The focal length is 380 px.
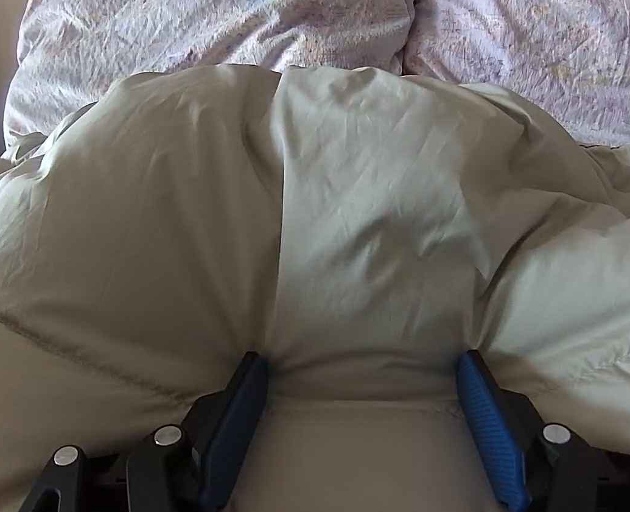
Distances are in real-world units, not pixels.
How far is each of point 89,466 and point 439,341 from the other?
0.105m

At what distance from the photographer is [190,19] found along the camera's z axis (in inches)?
13.36

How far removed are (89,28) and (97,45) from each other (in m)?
0.045

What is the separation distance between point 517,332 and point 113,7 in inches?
21.37

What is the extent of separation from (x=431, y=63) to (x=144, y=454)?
14.74 inches

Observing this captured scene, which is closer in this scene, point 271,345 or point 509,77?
point 271,345

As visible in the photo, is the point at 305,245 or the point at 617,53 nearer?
the point at 305,245

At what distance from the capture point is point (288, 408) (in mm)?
117

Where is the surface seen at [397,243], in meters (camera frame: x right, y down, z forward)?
(0.024, -0.004, 0.110)

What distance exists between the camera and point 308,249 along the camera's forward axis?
0.112 metres

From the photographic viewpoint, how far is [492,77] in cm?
30.7

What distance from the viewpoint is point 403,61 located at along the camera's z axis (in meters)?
0.337

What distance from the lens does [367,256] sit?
0.359ft

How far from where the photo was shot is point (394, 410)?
0.375ft

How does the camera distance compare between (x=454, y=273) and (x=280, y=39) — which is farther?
(x=280, y=39)

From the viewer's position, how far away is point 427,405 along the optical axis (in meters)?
0.115

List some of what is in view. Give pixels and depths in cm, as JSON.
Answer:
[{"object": "lilac pillows", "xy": [576, 13], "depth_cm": 24.3}]

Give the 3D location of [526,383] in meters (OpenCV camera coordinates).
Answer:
(0.069, 0.042, 0.105)
